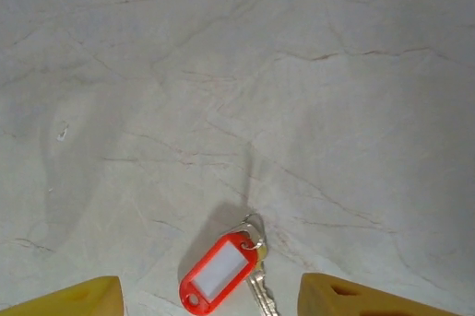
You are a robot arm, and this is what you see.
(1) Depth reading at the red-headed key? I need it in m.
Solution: 0.182
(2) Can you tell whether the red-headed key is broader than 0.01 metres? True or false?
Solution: true
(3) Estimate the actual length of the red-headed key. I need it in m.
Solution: 0.048
